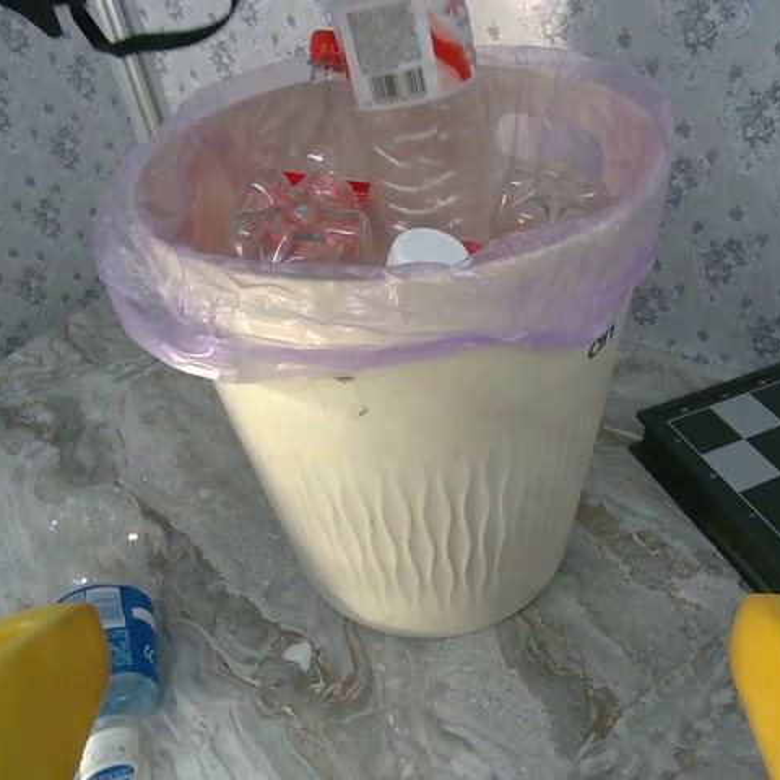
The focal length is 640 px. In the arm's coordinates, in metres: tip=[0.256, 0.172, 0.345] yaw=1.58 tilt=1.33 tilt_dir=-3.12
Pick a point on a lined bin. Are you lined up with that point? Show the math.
Lined bin: pixel (379, 307)
Where the gripper would land if lowered vertically: below the image
Gap right in the image: about -0.014 m
Gap up in the image: about 0.137 m
Image right, in the arm's axes = (cos(yaw), sin(yaw)) = (cos(1.58), sin(1.58)) = (-0.009, 1.000)
Image up, in the arm's axes = (-sin(yaw), cos(yaw)) = (-1.000, -0.009)
Move = gap right * image right + gap up * image up = -0.014 * (-0.009, 1.000) + 0.137 * (-1.000, -0.009) = (-0.137, -0.015) m
Goal = tip + move = (0.256, 0.172) + (-0.137, -0.015) = (0.119, 0.157) m
Length of the move = sqrt((-0.137)^2 + (-0.015)^2) = 0.138 m
Lined up (within 0.02 m)? 0.138 >= 0.02, so no
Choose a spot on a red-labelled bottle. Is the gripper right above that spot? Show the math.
Red-labelled bottle: pixel (398, 41)
Where the gripper would land if lowered vertically: below the image
Gap right in the image: about -0.002 m
Gap up in the image: about 0.288 m
Image right, in the arm's axes = (cos(yaw), sin(yaw)) = (cos(1.58), sin(1.58)) = (-0.009, 1.000)
Image up, in the arm's axes = (-sin(yaw), cos(yaw)) = (-1.000, -0.009)
Move = gap right * image right + gap up * image up = -0.002 * (-0.009, 1.000) + 0.288 * (-1.000, -0.009) = (-0.288, -0.005) m
Goal = tip + move = (0.256, 0.172) + (-0.288, -0.005) = (-0.032, 0.167) m
Length of the move = sqrt((-0.288)^2 + (-0.005)^2) = 0.288 m
Lined up (within 0.02 m)? 0.288 >= 0.02, so no
